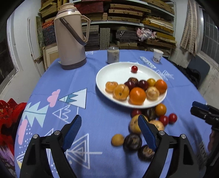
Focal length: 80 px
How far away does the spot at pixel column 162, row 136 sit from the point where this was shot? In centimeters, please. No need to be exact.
The camera is 6 centimeters from the spot at pixel column 162, row 136.

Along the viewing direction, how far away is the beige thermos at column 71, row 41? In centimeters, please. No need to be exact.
Roughly 31 centimeters from the viewpoint.

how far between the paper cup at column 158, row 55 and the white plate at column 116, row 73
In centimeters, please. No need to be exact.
approx 34 centimeters

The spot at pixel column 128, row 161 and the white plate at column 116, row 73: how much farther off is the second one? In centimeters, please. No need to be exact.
It's 22 centimeters farther away.

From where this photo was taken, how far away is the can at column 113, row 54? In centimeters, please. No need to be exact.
The depth is 39 centimeters.

